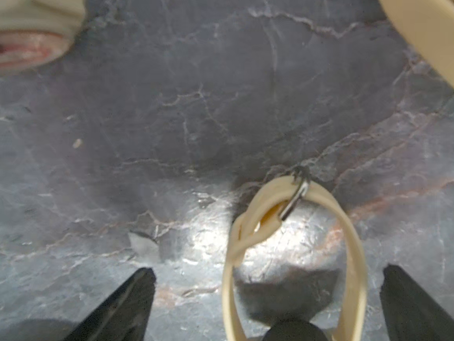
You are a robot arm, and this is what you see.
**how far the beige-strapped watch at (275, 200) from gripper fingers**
about 1.3 inches

